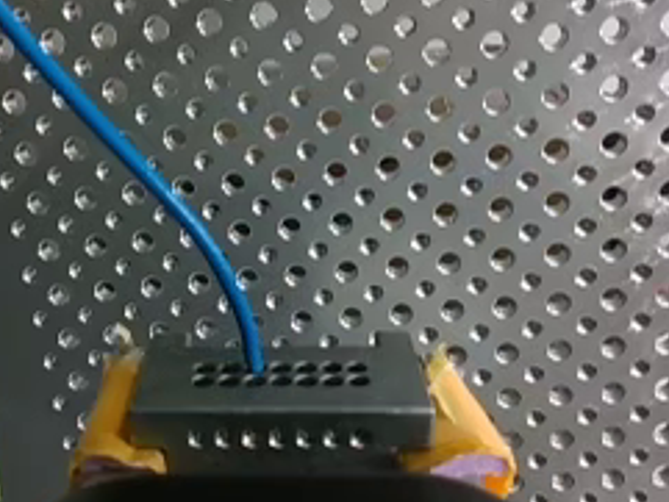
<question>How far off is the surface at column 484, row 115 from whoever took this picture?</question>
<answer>311 mm</answer>
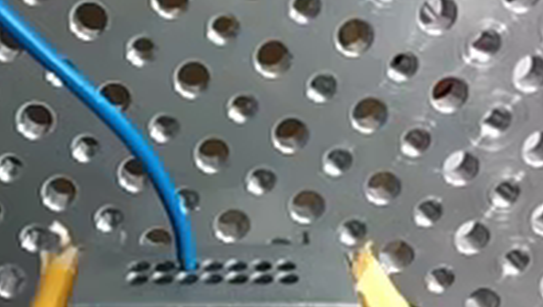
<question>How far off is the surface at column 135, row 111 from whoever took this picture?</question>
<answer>197 mm</answer>
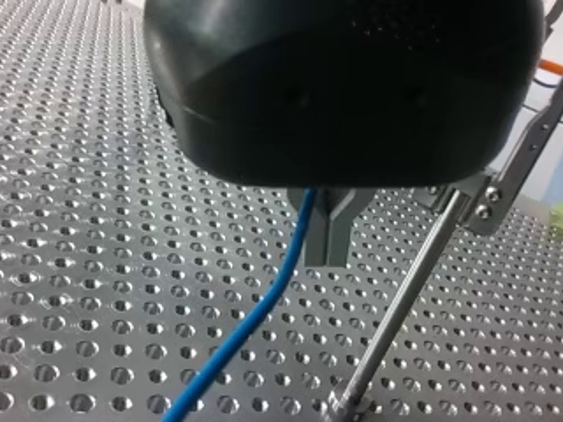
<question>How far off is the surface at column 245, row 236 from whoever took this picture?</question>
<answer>340 mm</answer>
